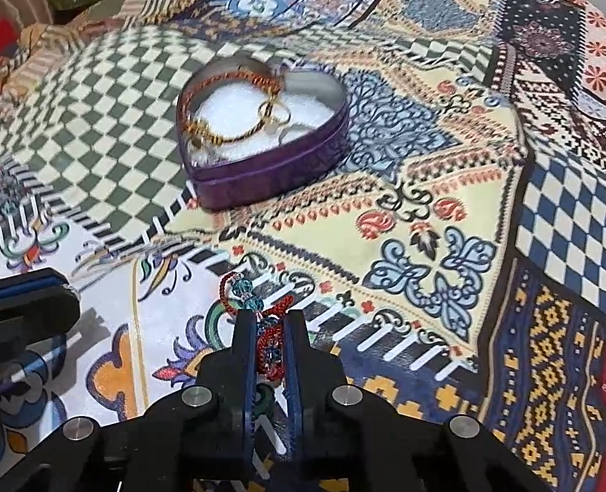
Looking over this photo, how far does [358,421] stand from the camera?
73 millimetres

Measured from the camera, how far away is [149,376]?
0.402 feet

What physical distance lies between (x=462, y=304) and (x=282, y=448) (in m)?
0.09

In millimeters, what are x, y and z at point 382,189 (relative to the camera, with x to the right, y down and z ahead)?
(37, -26, 174)

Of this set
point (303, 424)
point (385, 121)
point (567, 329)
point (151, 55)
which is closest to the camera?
point (303, 424)

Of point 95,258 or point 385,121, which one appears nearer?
point 95,258

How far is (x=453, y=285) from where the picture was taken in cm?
15.4

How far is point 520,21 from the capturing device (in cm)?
45.1

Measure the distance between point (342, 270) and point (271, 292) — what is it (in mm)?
29

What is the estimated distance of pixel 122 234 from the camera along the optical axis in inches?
7.56

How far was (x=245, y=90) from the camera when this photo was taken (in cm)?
22.5

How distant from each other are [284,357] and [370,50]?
263 millimetres

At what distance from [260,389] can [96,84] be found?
0.878ft

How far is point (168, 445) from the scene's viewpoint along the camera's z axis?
6.3cm

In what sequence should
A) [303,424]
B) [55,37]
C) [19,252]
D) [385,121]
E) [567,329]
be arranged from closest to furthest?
[303,424]
[567,329]
[19,252]
[385,121]
[55,37]

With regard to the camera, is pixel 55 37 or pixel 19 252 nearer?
pixel 19 252

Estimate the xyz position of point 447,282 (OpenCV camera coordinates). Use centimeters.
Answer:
(6.2, 1.6, 15.4)

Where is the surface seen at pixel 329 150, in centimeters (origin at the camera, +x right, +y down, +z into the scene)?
(1.5, -5.1, 19.9)

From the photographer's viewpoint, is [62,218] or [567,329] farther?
[62,218]

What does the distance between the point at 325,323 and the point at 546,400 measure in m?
0.11

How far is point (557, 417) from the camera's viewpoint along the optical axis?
129mm

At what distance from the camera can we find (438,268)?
6.14 inches
